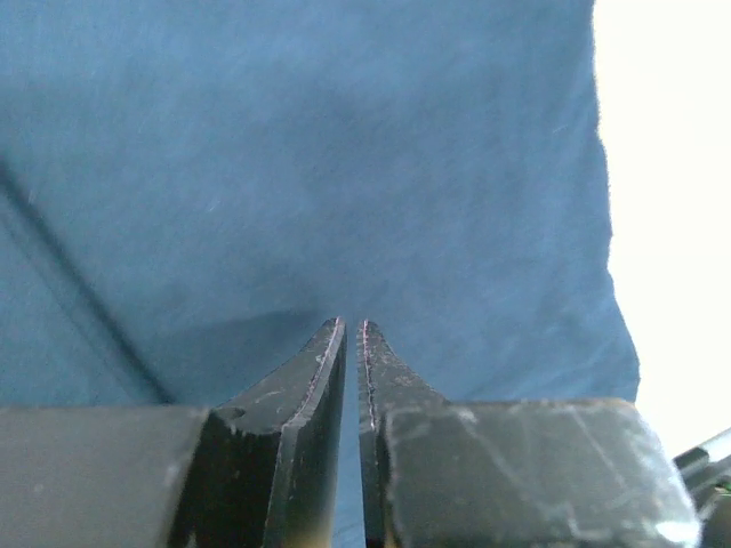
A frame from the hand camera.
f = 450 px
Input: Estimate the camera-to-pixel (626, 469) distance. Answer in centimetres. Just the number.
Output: 3.1
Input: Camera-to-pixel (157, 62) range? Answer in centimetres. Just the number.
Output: 12.8
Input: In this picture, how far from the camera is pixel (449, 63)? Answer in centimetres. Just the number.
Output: 16.4
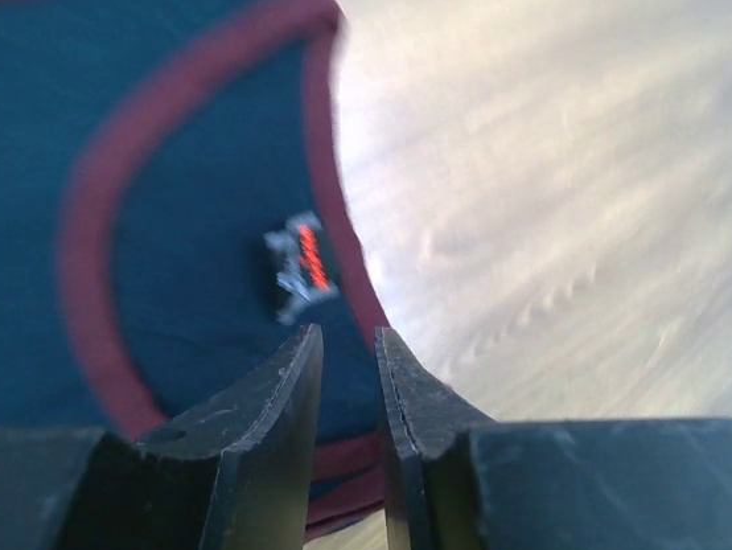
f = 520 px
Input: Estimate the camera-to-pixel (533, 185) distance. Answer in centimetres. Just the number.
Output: 32.3
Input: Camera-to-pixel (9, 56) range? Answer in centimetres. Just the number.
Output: 19.3
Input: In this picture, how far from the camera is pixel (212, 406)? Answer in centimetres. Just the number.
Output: 8.8
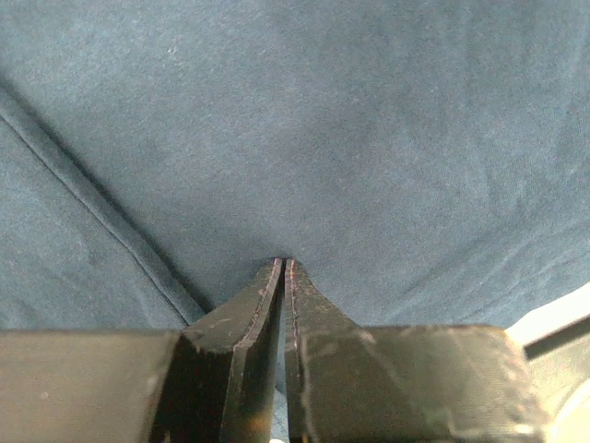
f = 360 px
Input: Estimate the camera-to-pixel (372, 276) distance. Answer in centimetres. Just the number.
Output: 16.4
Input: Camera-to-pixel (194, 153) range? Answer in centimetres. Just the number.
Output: 13.1
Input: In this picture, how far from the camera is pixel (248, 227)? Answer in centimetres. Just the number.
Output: 14.5
